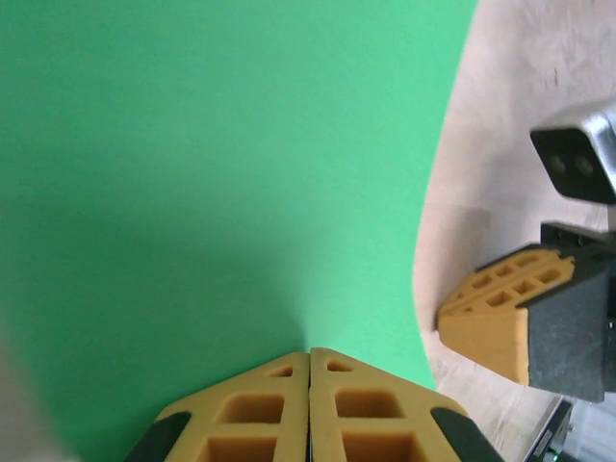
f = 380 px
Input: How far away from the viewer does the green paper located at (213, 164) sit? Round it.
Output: 0.09 m
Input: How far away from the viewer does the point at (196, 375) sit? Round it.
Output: 0.09 m
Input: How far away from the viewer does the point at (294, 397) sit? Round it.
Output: 0.07 m
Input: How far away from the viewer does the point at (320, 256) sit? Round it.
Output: 0.12 m
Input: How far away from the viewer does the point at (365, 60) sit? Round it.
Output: 0.11 m
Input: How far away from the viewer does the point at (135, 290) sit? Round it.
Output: 0.08 m
